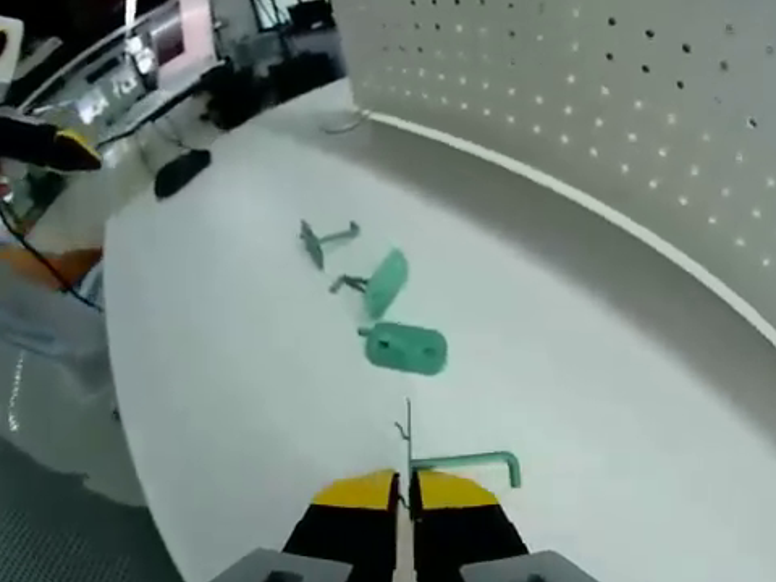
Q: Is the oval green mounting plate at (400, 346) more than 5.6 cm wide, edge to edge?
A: no
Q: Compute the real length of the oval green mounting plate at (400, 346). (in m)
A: 0.045 m
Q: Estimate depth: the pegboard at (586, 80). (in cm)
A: 17.0 cm
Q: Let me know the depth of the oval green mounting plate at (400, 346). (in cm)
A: 18.1 cm
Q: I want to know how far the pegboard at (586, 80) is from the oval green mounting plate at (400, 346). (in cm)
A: 21.7 cm
